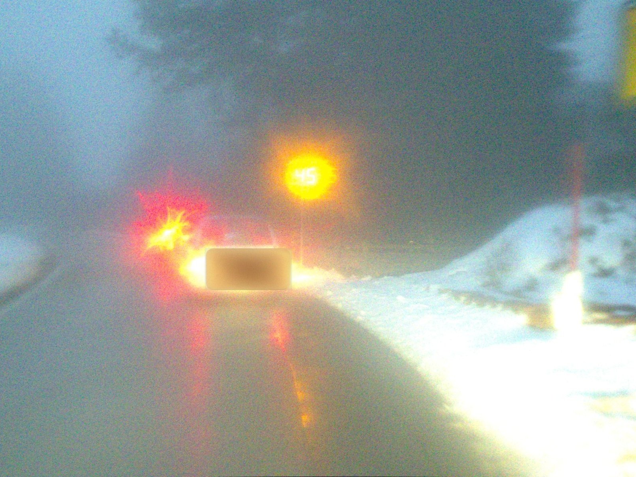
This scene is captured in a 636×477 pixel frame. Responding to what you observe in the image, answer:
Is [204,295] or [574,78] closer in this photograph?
[574,78]

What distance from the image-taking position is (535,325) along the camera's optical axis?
13018 millimetres

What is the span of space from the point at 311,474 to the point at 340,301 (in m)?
14.0

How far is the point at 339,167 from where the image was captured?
104 ft

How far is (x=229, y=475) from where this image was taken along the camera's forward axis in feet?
25.8

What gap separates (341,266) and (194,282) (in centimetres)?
1031

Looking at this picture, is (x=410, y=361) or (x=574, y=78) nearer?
(x=574, y=78)

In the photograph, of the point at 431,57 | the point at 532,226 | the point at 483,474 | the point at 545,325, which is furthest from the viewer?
the point at 431,57

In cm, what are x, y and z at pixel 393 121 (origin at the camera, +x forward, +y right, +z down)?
(2765, 154, -237)

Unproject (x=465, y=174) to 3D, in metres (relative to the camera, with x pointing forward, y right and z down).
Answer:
(27.09, 2.93, -1.27)

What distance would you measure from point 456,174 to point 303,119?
8796mm

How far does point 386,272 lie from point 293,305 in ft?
17.5

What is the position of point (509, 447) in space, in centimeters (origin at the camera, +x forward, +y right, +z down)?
(859, 121, 131)

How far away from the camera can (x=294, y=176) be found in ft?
115

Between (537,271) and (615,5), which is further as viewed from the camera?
(537,271)

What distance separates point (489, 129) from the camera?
27.4 meters

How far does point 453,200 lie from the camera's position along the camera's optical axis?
91.2 feet

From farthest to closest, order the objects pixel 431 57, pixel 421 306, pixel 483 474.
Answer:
pixel 431 57 > pixel 421 306 > pixel 483 474

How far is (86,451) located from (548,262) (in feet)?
41.0

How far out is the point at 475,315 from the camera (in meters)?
14.9

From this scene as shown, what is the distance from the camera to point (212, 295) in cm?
2116

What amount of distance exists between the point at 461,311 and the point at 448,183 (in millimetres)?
10223

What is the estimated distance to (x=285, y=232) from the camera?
2143cm
